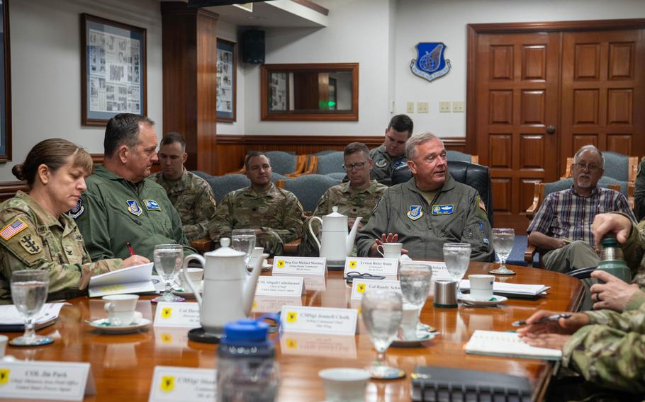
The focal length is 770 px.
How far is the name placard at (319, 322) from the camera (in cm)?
178.4
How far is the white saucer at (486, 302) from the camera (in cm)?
212.1
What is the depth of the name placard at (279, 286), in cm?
229.1
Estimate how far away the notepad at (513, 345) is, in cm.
160.5
